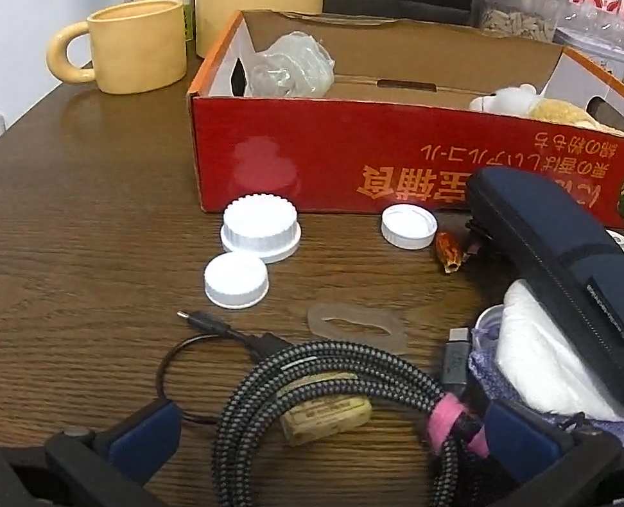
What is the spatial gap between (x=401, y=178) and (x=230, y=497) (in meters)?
0.181

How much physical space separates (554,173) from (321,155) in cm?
13.5

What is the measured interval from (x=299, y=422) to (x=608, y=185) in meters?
0.236

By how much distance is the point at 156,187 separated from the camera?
28.8 cm

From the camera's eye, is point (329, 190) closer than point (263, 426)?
No

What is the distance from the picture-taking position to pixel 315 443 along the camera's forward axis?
164mm

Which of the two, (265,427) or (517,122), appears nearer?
(265,427)

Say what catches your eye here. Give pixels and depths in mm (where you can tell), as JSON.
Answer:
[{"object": "yellow mug", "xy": [131, 45], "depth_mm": 384}, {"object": "crumpled plastic wrap", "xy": [292, 64], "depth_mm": 336}, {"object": "clear ring", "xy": [356, 327]}, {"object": "box", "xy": [401, 157], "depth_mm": 243}, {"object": "brown table", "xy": [48, 273], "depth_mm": 226}, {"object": "navy zip case", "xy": [581, 273], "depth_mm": 163}]

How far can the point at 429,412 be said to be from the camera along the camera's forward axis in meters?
0.157

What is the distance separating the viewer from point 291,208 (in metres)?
0.245

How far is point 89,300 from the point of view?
21.3 centimetres

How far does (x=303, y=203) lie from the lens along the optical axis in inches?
10.32

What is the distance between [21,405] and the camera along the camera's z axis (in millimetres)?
166

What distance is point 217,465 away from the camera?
0.141 m

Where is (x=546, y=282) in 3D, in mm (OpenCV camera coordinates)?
(91, 10, 172)

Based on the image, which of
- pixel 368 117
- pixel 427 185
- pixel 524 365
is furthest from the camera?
pixel 427 185

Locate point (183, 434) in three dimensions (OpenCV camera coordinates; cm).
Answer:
(-4.8, 6.6, 16.4)

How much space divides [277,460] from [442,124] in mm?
174
